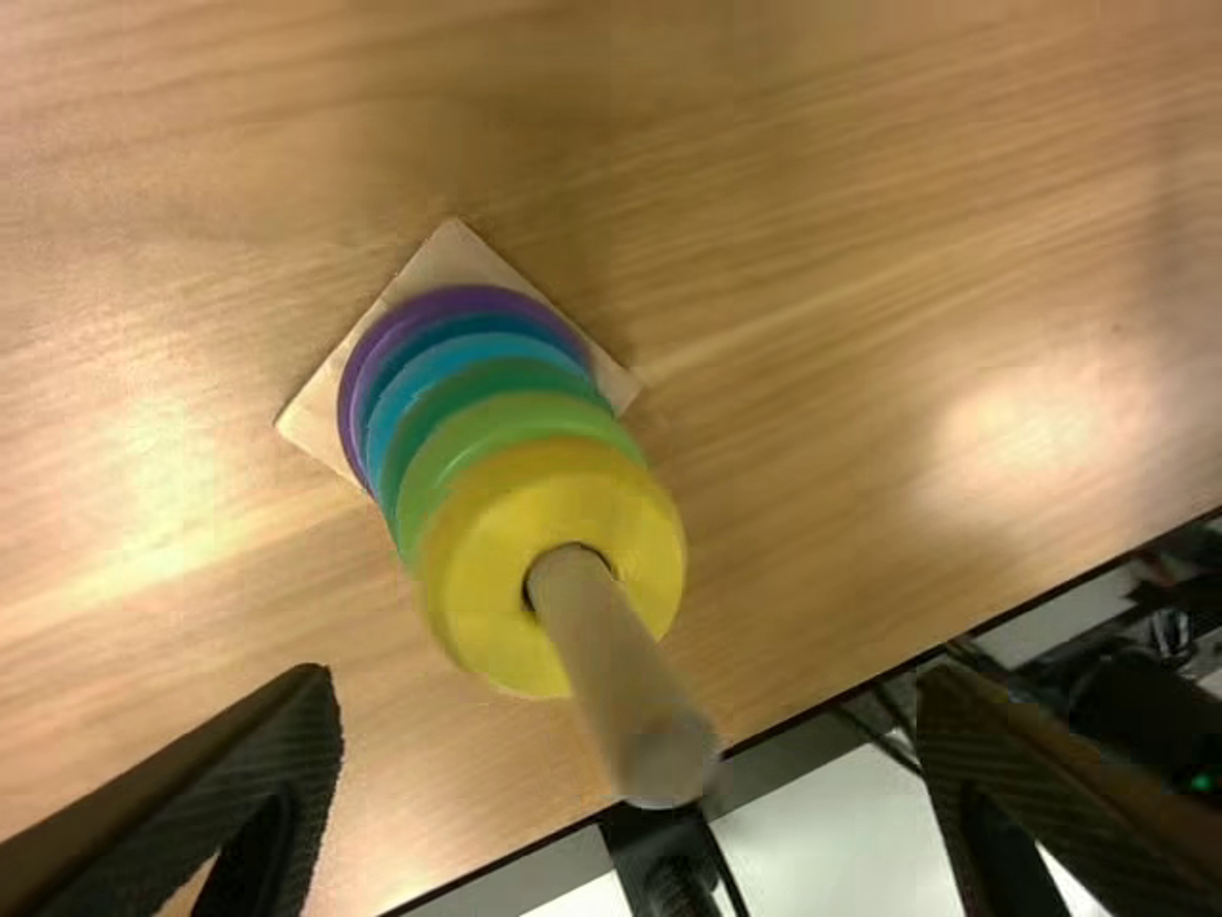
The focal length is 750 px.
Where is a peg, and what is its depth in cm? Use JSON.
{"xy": [621, 690], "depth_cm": 9.7}
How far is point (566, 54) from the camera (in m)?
0.234
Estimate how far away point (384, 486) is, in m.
0.165
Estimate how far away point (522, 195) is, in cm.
24.2
